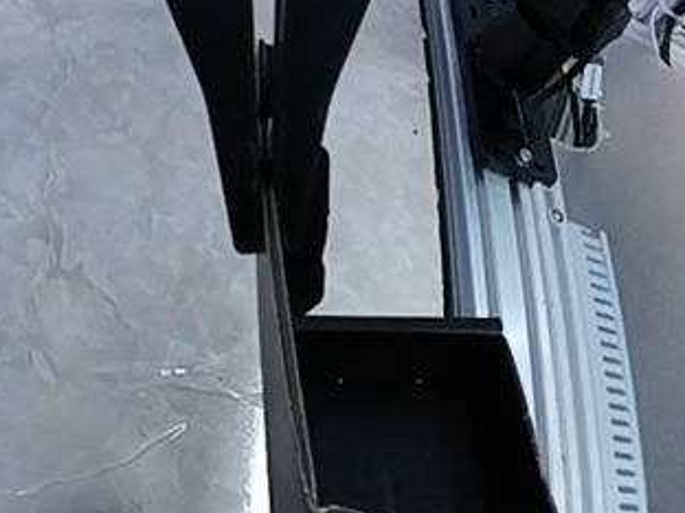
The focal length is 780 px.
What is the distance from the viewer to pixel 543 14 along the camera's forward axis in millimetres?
495

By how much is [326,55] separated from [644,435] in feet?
1.403

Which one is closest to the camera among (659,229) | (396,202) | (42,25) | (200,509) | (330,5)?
(330,5)

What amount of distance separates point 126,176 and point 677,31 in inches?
27.87

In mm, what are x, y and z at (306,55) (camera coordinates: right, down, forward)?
(-6, -33, 124)

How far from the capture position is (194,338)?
35.7 centimetres

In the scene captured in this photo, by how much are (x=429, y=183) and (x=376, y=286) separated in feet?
0.307

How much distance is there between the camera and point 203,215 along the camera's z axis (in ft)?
1.284

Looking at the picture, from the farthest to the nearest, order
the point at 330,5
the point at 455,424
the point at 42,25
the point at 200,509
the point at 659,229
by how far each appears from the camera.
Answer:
the point at 659,229
the point at 42,25
the point at 200,509
the point at 455,424
the point at 330,5

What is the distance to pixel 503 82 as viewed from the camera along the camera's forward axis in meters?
0.553

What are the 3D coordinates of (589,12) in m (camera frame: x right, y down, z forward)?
(0.161, -0.152, 0.464)

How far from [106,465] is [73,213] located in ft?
0.405

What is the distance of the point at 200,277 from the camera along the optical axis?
37.5cm

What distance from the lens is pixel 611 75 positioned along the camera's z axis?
26.79 inches

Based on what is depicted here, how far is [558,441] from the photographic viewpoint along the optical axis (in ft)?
1.430

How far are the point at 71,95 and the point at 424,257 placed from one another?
22.0 centimetres

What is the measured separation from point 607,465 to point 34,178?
0.362 metres

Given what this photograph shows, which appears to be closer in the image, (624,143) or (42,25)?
(42,25)

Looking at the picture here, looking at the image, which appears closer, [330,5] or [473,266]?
[330,5]

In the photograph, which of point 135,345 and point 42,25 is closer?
point 135,345

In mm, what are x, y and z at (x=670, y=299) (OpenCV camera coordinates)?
(249, 36, 555)

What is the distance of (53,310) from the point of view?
32.9 centimetres

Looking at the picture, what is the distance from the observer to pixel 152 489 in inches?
12.32
